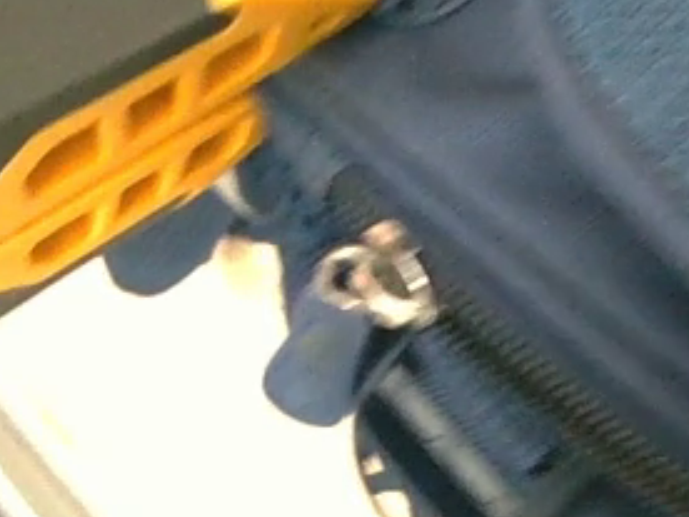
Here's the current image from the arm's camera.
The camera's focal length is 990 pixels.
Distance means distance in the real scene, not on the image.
Quick check: how far is pixel (x=380, y=68) from pixel (x=26, y=365)? A rough figure will do.
22 cm
Need depth of pixel (x=330, y=138) from the camera. A rough figure will do.
14 cm
What depth does the camera see pixel (x=355, y=465) at? A rough figure will do.
23 cm
Let me know the depth of pixel (x=26, y=365). A rough figure will do.
33 cm
What's the distance from my viewpoint to pixel (x=225, y=315)? A rough figure will do.
27 cm
I wonder if pixel (x=380, y=68) is further away from the camera than pixel (x=650, y=68).
yes
Please tell me the depth of pixel (x=645, y=161) as seen from the camera. A rough figure will do.
11 cm
